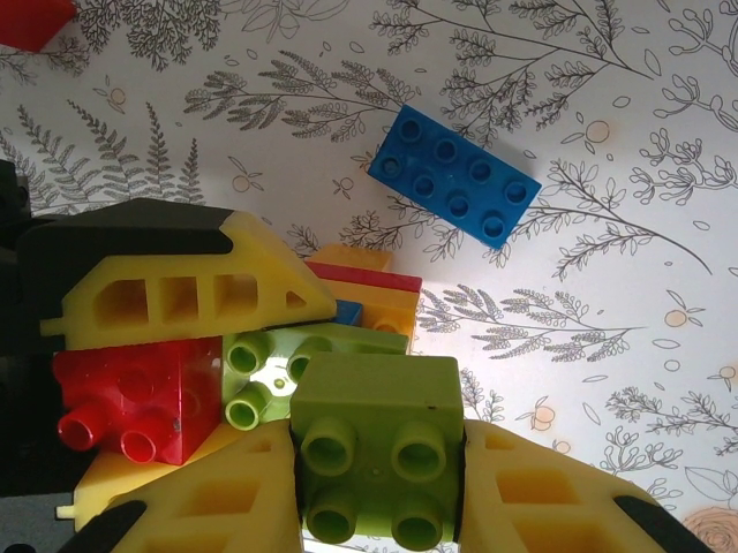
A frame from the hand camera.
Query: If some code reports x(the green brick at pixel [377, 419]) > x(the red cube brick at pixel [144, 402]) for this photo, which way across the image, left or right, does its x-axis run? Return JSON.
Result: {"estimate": "right"}
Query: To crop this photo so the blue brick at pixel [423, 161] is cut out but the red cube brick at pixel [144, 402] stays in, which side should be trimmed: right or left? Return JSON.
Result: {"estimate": "right"}
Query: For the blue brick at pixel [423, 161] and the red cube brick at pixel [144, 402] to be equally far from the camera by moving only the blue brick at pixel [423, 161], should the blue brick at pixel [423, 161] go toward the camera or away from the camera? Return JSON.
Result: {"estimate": "toward the camera"}
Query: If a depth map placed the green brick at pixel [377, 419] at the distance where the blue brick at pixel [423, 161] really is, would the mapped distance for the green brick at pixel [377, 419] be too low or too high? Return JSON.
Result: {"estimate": "too high"}
